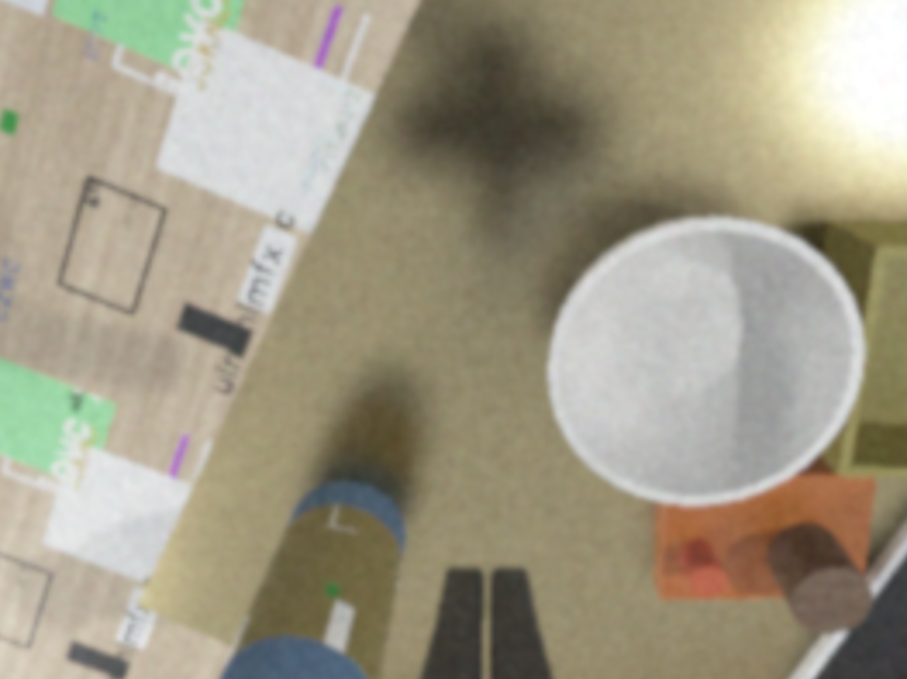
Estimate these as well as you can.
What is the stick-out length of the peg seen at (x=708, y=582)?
about 1.5 centimetres
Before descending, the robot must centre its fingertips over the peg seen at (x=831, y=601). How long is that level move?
about 13.5 centimetres
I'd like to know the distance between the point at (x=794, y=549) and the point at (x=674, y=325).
about 8.5 centimetres
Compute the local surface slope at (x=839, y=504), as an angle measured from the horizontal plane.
about 0°
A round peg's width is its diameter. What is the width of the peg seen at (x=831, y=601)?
about 2.6 centimetres
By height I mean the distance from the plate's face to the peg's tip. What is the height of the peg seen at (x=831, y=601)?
about 2.4 centimetres
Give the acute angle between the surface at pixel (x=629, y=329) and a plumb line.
about 89°
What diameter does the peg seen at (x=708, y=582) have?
about 1.3 centimetres
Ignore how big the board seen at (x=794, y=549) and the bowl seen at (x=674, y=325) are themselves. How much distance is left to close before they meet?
about 1.5 centimetres
